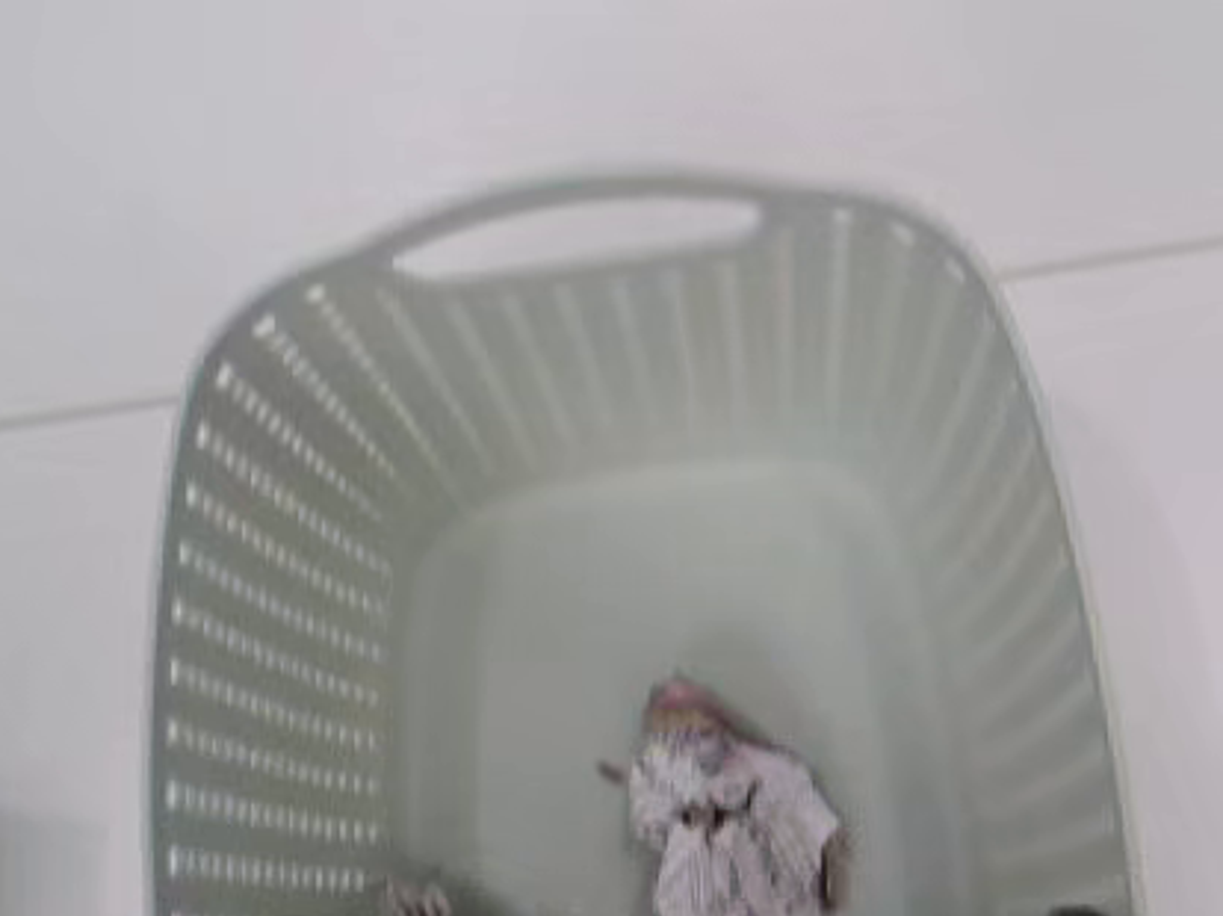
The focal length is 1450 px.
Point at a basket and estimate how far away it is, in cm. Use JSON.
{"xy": [482, 500], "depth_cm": 34.0}
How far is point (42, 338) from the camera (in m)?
0.372
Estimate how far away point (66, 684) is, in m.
0.348
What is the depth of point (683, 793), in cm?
30.0
